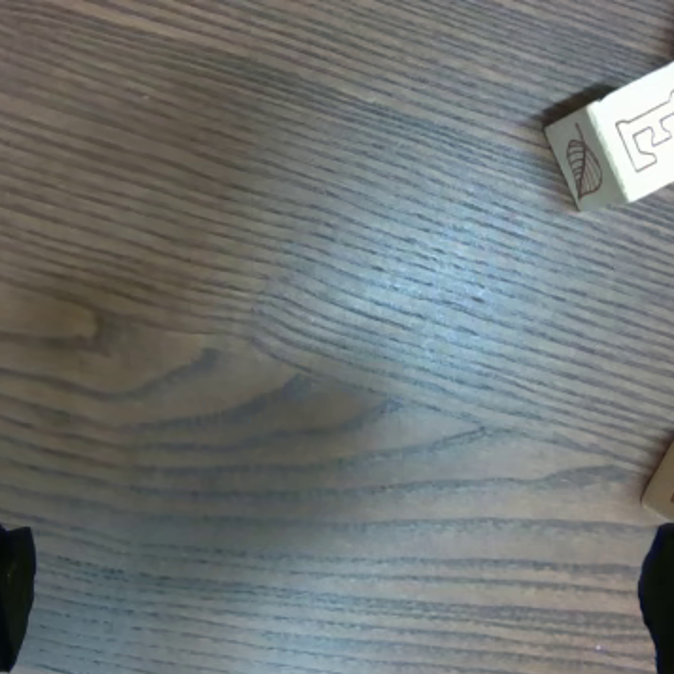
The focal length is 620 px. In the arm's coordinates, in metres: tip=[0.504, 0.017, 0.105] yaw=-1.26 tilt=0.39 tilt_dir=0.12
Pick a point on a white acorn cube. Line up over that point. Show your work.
White acorn cube: at (633, 142)
Going straight down, the gripper lands at: (285, 419)
Offset right in the picture: about 0.098 m
Offset up in the picture: about 0.085 m
Picture right, in the arm's axes = (cos(yaw), sin(yaw)) = (cos(-1.26), sin(-1.26)) = (0.306, -0.952)
Picture up, in the arm's axes = (-sin(yaw), cos(yaw)) = (0.952, 0.306)
Move = offset right * picture right + offset up * picture up = 0.098 * (0.306, -0.952) + 0.085 * (0.952, 0.306) = (0.111, -0.067) m
Goal = tip + move = (0.504, 0.017) + (0.111, -0.067) = (0.615, -0.050) m
Distance to move = sqrt(0.111^2 + (-0.067)^2) = 0.130 m
Lined up already (within 0.02 m)? 0.130 >= 0.02, so no
